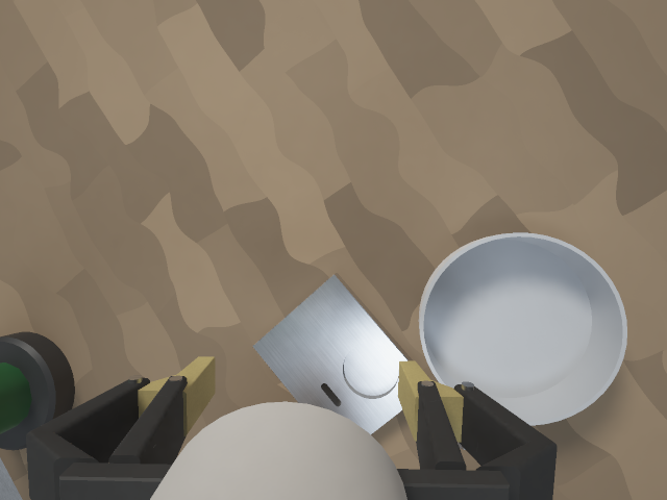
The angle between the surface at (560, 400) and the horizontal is 88 degrees.
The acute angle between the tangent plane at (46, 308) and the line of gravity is 90 degrees.
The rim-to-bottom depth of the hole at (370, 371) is 0.005 m.
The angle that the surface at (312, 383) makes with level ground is 0 degrees.
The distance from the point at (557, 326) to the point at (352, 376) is 0.134 m.
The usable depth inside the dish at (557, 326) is 0.029 m.
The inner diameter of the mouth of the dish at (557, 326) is 0.104 m.
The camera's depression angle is 80 degrees.
